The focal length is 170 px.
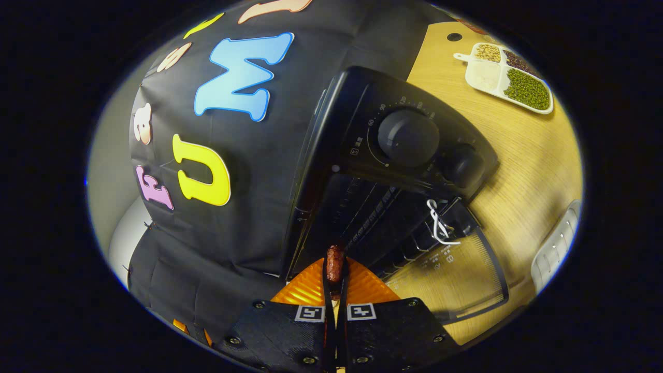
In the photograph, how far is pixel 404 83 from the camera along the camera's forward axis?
6.9 cm

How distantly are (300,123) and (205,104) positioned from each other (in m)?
0.340

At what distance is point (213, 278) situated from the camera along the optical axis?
71.6cm

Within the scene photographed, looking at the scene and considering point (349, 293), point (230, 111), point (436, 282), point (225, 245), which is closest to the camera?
point (349, 293)

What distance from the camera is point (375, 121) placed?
85 millimetres

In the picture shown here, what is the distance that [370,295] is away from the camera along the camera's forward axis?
0.258 ft

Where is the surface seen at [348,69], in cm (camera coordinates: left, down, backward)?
(-0.8, -7.2, -6.5)

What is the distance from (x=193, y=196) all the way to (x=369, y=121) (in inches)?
30.74

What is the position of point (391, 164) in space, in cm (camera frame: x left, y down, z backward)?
(-3.9, -2.0, -10.6)

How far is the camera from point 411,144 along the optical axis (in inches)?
3.13

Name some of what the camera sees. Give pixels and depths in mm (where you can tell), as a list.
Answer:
- black electric oven [393,155]: 85 mm
- white ridged tray [557,243]
- brown sausage [335,258]: 109 mm

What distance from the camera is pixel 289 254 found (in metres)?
0.186

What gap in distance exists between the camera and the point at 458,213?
0.412 ft

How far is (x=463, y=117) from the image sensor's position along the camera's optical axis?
0.082 meters

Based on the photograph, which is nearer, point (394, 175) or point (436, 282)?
point (394, 175)

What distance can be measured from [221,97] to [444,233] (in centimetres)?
59.8

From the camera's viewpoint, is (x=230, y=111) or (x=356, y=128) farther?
(x=230, y=111)

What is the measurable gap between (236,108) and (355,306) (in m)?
0.532
